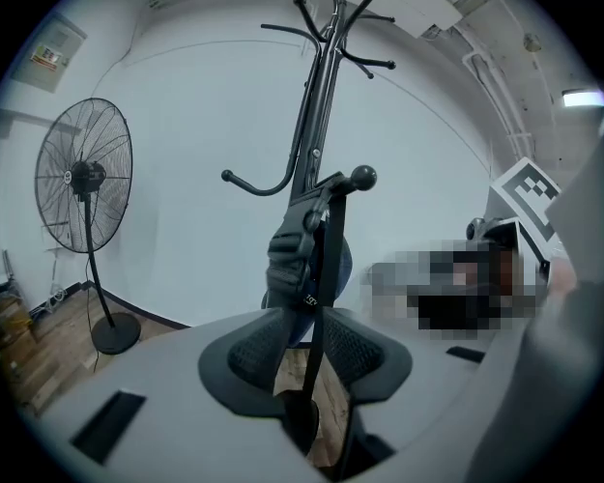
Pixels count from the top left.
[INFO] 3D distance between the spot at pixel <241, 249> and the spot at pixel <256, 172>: 44.7 cm
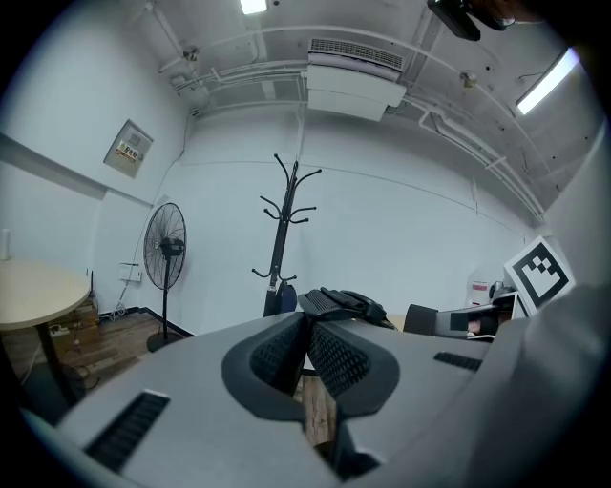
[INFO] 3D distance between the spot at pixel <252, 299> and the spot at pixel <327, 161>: 171.1 cm
